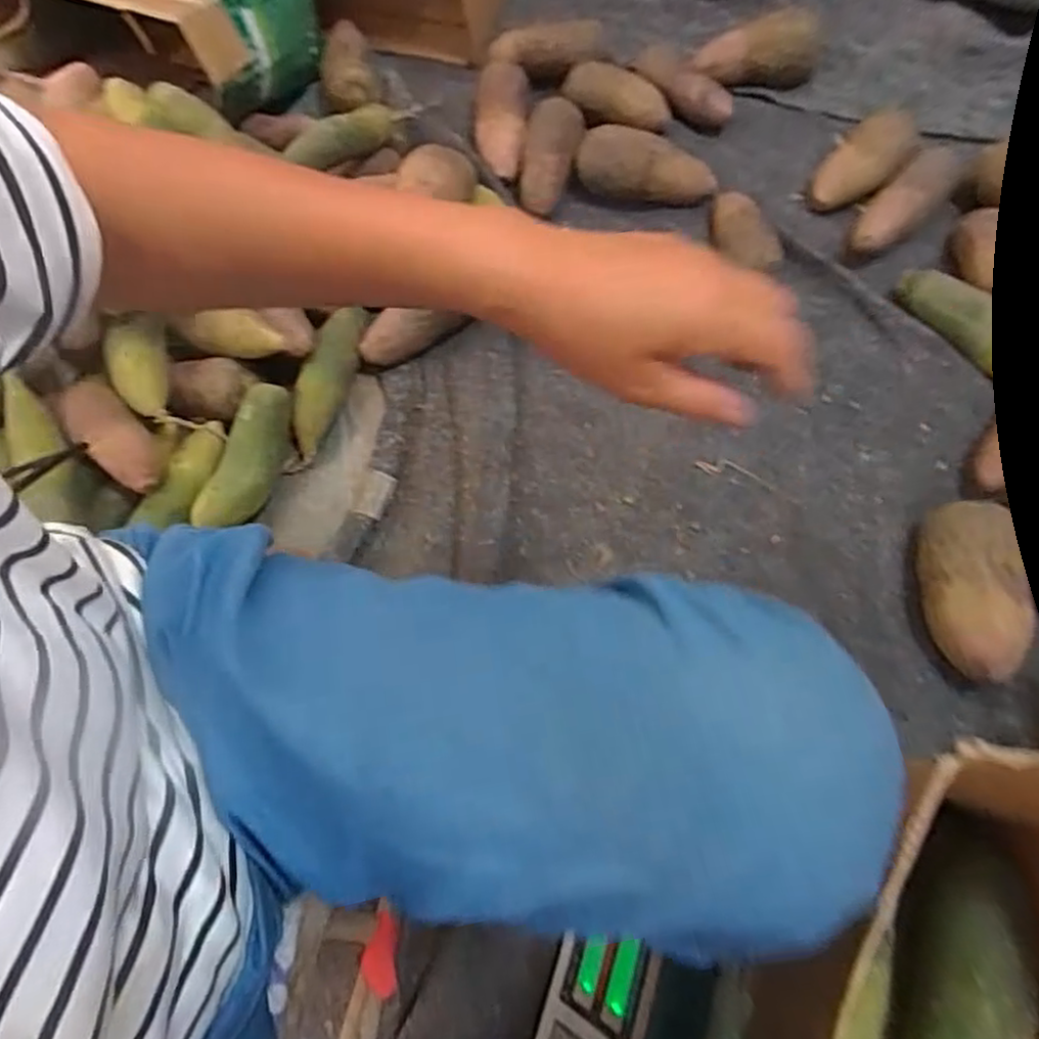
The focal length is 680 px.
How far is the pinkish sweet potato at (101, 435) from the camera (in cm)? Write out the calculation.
Edges: (65, 387), (156, 485)
True span ≈ 13.6 cm
Span in pixels = √((156 - 65)² + (485 - 387)²) = 134 px
Distance from the camera = focal length × true span / span in pixels = 680 × 13.6 / 134 = 69.0 cm
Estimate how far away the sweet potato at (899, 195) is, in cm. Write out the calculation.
Edges: (853, 253), (958, 151)
True span ≈ 17.0 cm
Span in pixels = √((958 - 853)² + (253 - 151)²) = 146 px
Distance from the camera = focal length × true span / span in pixels = 680 × 17.0 / 146 = 79.2 cm
